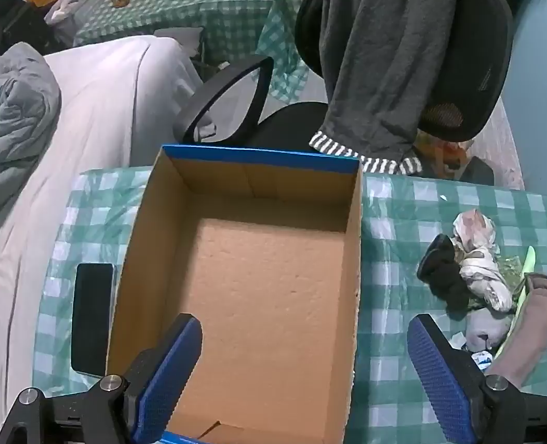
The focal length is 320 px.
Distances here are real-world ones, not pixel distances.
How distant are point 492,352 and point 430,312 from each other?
100 mm

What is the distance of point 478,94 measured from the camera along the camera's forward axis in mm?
474

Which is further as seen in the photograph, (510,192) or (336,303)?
(510,192)

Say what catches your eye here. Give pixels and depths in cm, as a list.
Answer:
- empty cardboard box [248,297]: 38.7 cm

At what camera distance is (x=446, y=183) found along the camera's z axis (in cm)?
42.1

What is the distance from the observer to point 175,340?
0.097 meters

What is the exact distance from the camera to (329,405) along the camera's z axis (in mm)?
320

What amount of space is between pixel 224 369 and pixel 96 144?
2.642ft

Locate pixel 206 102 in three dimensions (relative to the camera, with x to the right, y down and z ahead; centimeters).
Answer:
(-14.0, -24.3, 61.1)

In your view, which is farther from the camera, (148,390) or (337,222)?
(337,222)

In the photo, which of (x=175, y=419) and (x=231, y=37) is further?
(x=231, y=37)

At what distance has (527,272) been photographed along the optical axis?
0.329 metres

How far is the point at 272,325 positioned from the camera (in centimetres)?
37.2

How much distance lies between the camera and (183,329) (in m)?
0.103

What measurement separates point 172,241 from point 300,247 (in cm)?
16.7

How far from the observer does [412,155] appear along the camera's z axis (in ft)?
2.172

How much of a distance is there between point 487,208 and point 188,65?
3.947 feet

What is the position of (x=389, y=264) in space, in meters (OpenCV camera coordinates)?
(0.147, 0.054, 0.385)
